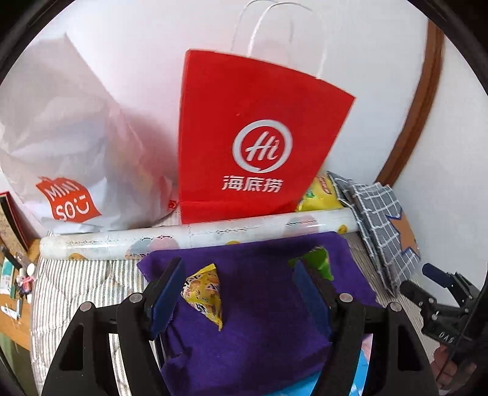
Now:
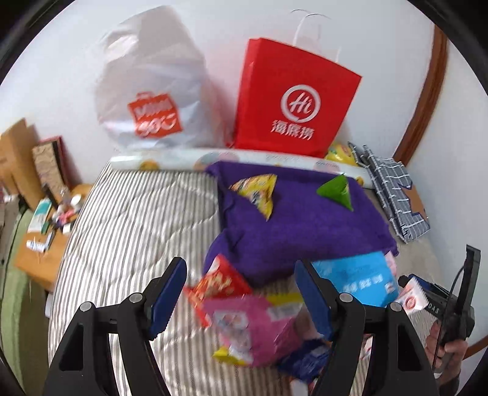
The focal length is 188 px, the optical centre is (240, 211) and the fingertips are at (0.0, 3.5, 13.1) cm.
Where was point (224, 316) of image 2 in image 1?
out of view
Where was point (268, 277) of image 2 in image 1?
out of view
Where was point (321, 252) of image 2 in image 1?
[295, 364]
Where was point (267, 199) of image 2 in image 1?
[216, 311]
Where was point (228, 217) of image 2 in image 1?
[171, 335]
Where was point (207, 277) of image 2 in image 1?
out of view
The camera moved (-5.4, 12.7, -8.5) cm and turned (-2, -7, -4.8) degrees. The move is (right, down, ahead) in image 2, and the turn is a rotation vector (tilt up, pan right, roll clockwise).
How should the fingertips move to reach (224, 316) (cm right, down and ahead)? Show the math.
In image 1: out of view, so can't triangulate
Estimated depth ≈ 14.8 cm
Right of the camera ≈ -1.4 cm
Down from the camera ≈ 9.4 cm
Offset = (right, down, depth) - fingertips = (-1.4, 9.4, 14.8) - (0.0, 3.5, 13.1) = (-1.4, 5.9, 1.7) cm
Between the fingers? no
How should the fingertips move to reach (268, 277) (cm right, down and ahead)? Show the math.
In image 1: out of view, so can't triangulate
Estimated depth ≈ 22.1 cm
Right of the camera ≈ 3.5 cm
Down from the camera ≈ 8.2 cm
Offset = (right, down, depth) - fingertips = (3.5, 8.2, 22.1) - (0.0, 3.5, 13.1) = (3.5, 4.7, 9.0) cm
Between the fingers? no
